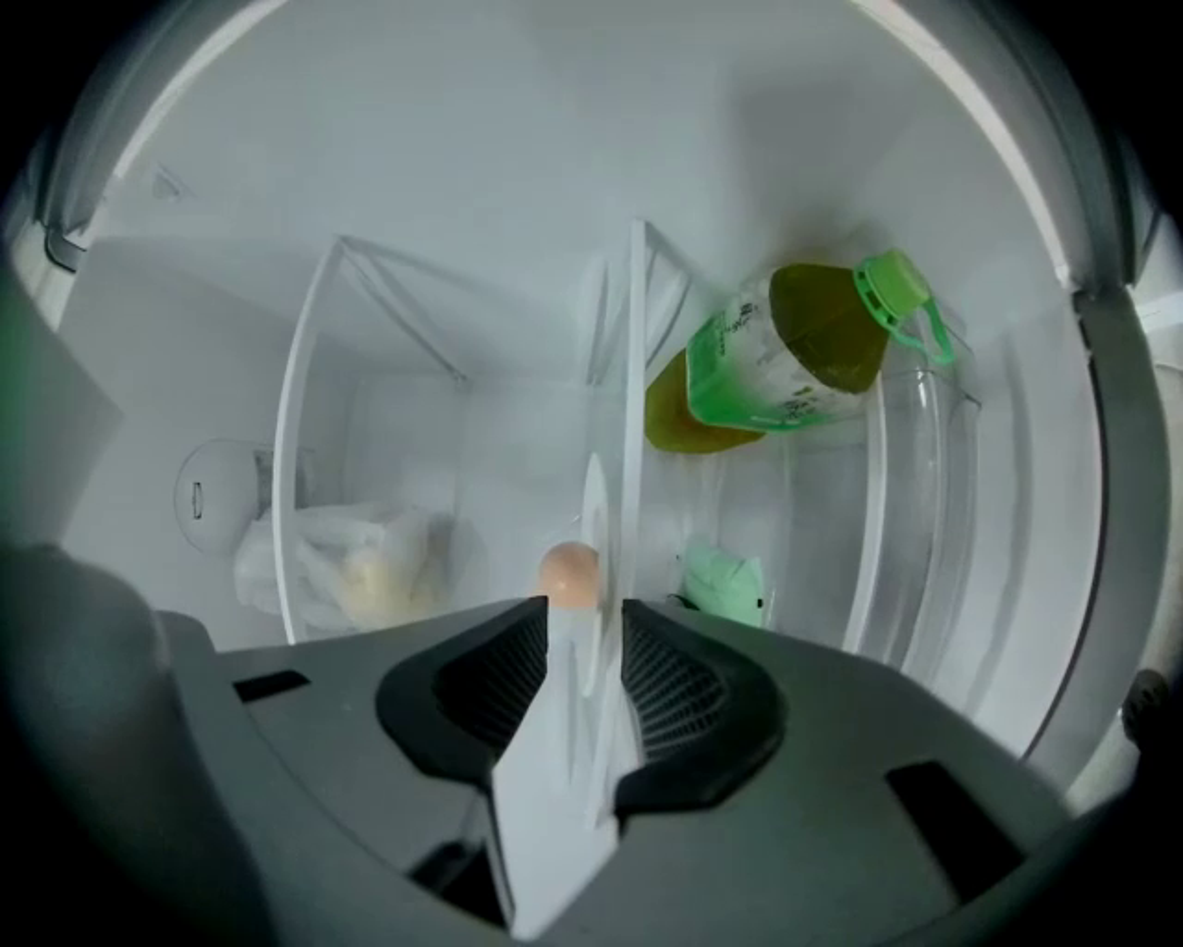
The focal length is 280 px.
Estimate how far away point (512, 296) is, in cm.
20.9
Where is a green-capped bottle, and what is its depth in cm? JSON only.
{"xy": [797, 343], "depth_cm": 12.2}
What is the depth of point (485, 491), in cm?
40.0
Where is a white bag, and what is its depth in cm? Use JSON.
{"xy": [361, 563], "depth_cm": 23.1}
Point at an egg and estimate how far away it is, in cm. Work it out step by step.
Position in the image: (572, 574)
Endpoints: (569, 542), (569, 607)
Span in the image = 607 - 542 = 65 px
Actual span ≈ 3.5 cm
Depth = focal length × actual span / span in the image = 280 × 3.5 / 65 = 15.1 cm
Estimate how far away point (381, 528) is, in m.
0.25
